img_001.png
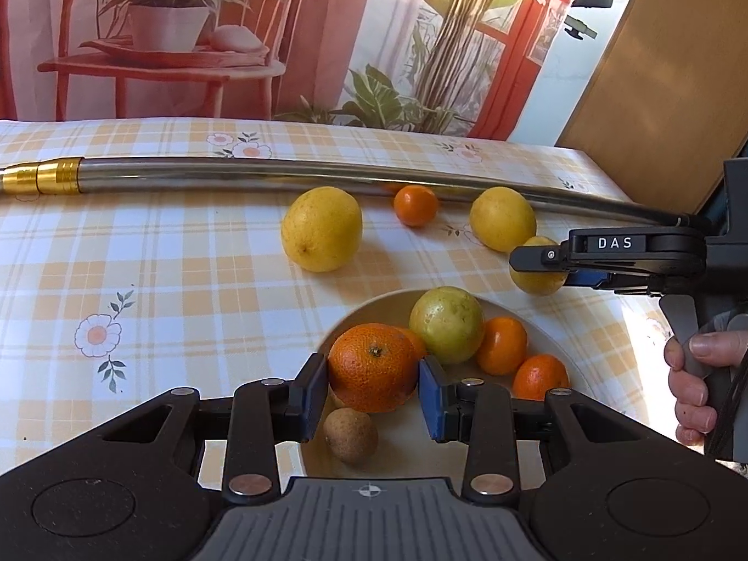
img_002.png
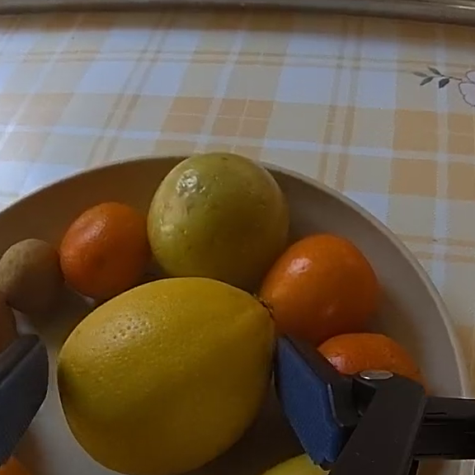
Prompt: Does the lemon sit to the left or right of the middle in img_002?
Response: left

